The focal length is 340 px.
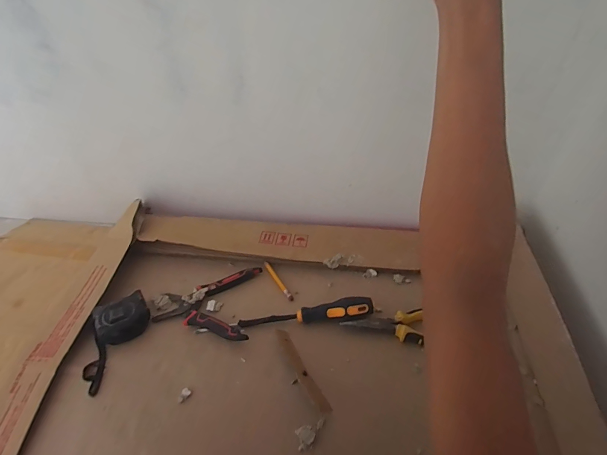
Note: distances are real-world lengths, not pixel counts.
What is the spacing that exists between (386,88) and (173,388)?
0.503m

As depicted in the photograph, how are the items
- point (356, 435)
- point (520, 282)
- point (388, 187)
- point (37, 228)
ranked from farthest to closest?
point (37, 228) > point (388, 187) > point (520, 282) > point (356, 435)

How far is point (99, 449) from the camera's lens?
38.9 cm

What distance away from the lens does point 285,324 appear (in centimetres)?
48.6

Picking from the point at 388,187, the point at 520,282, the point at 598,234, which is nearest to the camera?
the point at 598,234

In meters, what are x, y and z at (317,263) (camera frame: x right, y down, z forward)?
(0.023, 0.059, 0.561)

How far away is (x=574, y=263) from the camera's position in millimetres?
451

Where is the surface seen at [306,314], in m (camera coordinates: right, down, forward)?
(0.005, 0.124, 0.485)

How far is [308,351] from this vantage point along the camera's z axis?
0.457m

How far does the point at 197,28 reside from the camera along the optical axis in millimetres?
464

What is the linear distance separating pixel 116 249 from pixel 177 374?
0.827 feet

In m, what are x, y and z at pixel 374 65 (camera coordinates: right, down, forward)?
(0.102, -0.233, 0.490)

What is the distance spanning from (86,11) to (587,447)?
788 millimetres

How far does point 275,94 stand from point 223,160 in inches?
5.93

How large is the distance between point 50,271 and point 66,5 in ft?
1.428

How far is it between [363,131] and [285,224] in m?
0.212

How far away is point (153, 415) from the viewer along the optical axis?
41.2 cm

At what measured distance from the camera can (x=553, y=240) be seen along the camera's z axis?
19.44 inches

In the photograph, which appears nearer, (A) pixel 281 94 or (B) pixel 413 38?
(B) pixel 413 38

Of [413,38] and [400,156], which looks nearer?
[413,38]

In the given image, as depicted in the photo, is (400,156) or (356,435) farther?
(400,156)

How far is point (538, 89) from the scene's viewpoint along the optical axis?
1.533 ft

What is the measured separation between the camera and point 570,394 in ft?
1.216
